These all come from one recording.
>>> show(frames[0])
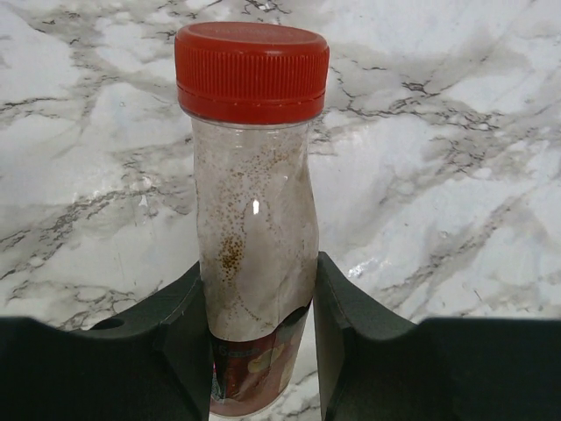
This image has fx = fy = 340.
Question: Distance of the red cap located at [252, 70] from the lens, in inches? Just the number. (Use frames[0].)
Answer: 3.0

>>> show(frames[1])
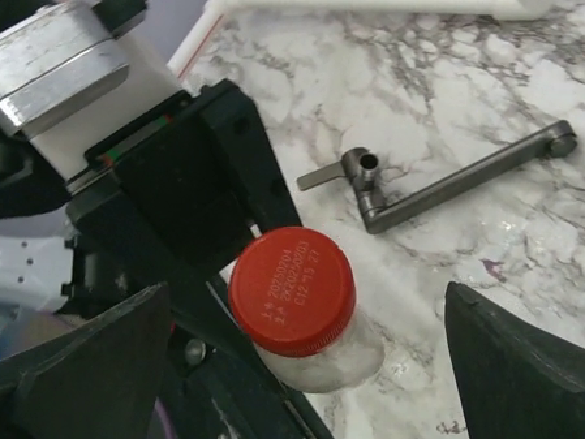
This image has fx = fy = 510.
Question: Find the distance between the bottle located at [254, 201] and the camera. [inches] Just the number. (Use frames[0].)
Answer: 3.7

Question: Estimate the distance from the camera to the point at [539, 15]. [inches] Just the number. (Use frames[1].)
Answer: 17.5

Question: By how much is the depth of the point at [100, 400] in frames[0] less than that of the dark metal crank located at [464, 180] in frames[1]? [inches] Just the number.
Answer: 15.6

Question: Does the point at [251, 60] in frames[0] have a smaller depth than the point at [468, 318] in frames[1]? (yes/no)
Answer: yes

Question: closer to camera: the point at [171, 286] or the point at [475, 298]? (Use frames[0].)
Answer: point at [171, 286]

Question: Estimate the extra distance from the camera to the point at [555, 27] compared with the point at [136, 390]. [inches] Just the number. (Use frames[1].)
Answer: 12.6

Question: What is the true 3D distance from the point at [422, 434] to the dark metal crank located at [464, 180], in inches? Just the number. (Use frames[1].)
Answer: 8.5

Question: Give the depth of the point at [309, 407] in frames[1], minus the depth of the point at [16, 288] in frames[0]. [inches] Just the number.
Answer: 12.4

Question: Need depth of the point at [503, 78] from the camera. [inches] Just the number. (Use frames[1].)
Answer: 18.1

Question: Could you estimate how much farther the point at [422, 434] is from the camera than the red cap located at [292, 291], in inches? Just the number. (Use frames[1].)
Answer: 10.3

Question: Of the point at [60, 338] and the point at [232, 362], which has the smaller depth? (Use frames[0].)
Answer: point at [60, 338]

